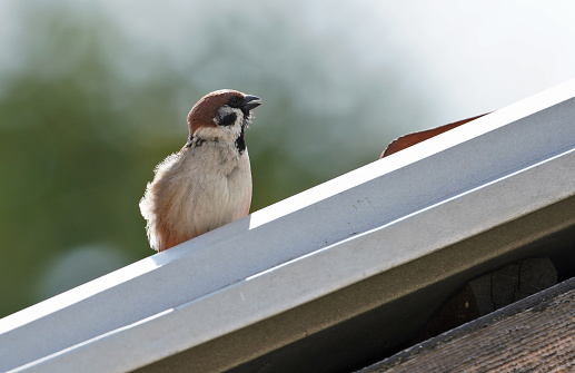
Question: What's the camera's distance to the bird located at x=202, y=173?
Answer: 580 mm.

